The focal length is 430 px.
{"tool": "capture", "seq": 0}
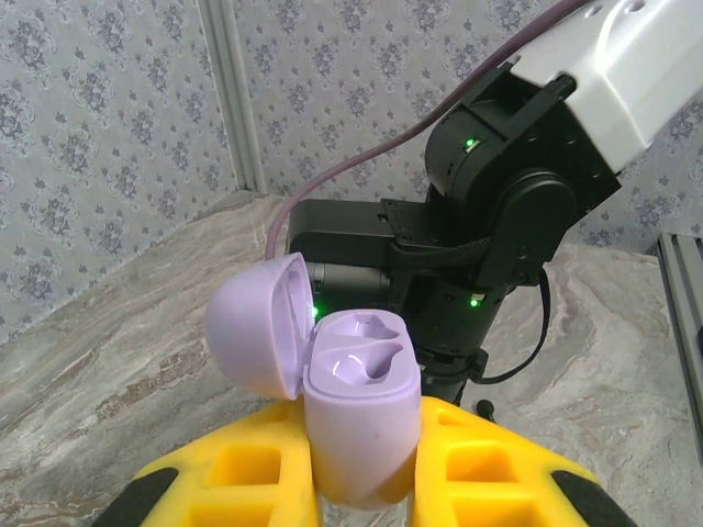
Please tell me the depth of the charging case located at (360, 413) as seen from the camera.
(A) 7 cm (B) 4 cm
A
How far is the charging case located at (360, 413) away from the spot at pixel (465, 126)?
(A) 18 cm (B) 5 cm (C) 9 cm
A
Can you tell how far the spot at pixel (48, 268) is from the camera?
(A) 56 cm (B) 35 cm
A
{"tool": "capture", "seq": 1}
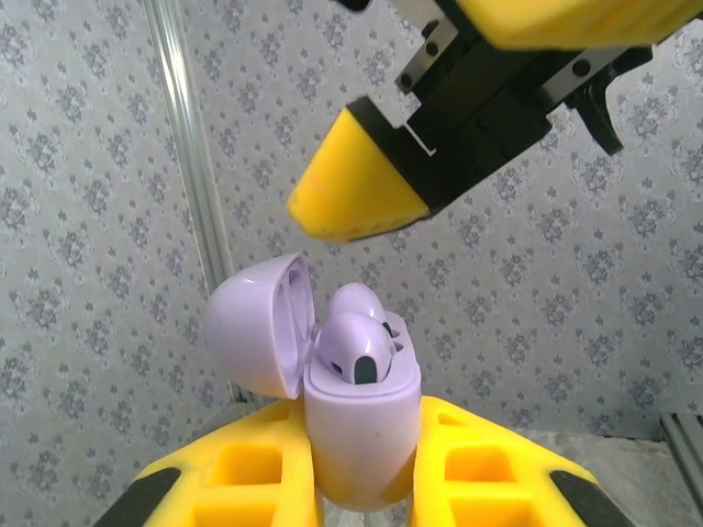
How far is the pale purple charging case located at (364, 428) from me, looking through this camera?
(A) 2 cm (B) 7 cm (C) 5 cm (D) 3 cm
B
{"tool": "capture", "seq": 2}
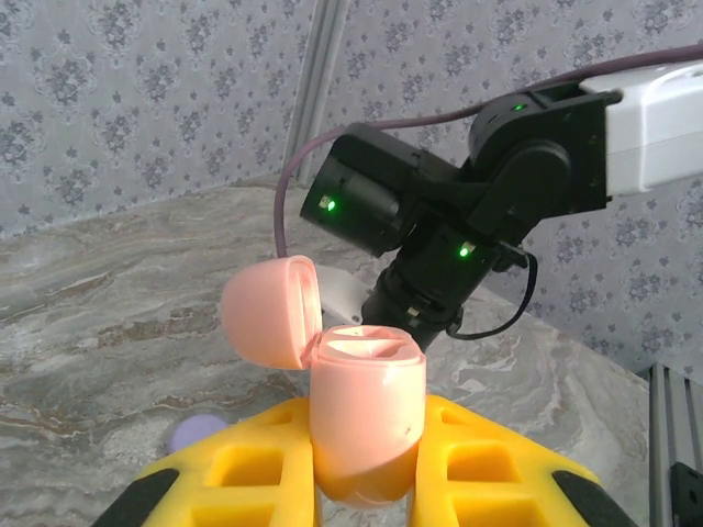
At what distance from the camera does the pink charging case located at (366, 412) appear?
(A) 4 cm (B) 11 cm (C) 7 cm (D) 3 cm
C
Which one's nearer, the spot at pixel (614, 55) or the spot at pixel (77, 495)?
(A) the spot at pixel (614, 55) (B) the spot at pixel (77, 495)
B
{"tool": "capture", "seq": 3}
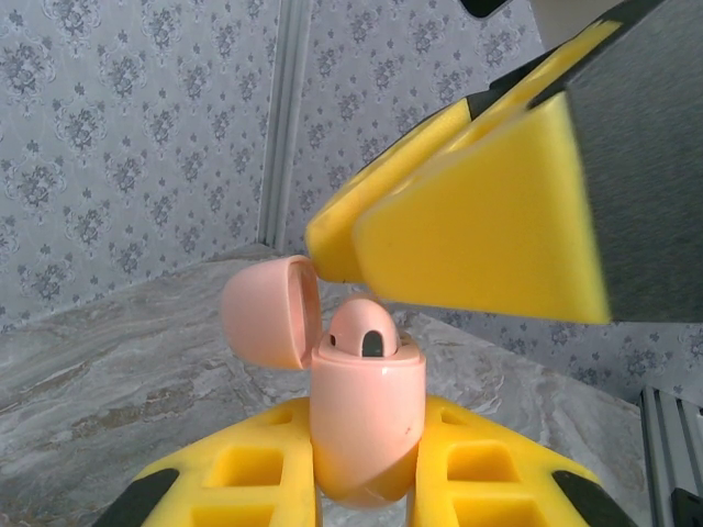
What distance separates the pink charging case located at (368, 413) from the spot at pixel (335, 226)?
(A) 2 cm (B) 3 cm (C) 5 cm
C
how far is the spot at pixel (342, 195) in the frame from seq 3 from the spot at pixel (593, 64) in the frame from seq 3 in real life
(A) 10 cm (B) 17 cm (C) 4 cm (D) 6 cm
D
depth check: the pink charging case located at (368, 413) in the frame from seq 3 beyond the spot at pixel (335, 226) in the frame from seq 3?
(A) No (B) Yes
A
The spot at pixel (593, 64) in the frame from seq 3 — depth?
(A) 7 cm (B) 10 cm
A
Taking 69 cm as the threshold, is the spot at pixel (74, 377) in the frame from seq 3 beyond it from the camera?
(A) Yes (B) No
B
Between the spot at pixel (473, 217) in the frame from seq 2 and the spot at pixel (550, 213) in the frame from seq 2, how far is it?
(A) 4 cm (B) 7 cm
A
